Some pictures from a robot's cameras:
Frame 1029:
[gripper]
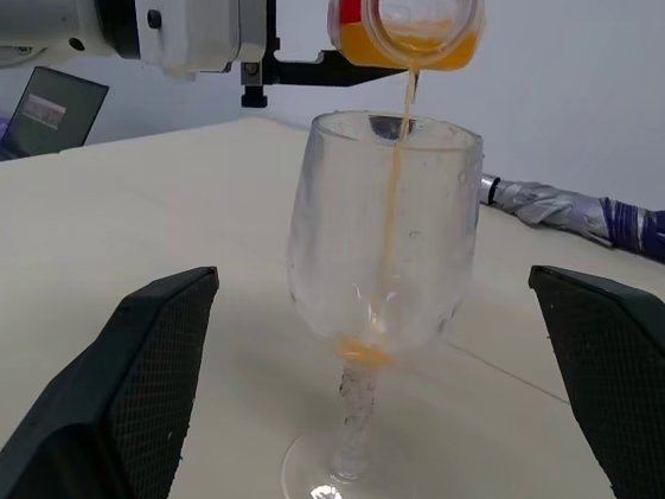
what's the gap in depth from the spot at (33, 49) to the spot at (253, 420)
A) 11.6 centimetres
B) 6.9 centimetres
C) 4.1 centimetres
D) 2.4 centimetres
B
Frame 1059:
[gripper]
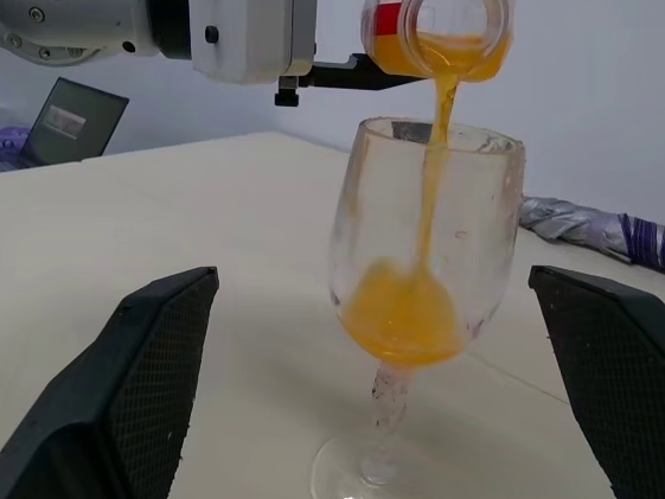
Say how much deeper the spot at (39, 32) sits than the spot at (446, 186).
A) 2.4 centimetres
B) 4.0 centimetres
B
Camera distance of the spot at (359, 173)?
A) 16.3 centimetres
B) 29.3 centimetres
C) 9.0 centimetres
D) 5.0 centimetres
A
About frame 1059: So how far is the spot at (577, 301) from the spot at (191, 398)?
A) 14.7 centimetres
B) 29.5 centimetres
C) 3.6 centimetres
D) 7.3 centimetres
D
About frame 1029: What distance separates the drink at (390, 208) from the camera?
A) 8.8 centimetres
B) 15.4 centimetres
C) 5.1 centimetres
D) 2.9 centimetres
B
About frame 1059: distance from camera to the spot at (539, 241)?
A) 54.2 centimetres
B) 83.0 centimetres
A
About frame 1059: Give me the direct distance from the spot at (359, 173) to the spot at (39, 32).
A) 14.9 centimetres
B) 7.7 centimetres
A
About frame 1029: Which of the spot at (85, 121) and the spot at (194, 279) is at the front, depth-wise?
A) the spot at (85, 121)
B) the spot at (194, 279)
B
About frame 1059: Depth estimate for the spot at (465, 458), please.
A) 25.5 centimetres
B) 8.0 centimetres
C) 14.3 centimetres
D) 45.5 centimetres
A
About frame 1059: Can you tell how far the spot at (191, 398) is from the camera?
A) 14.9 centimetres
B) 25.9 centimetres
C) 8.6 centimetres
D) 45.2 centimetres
C
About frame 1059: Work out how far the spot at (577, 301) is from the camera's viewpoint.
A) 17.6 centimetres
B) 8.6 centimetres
B
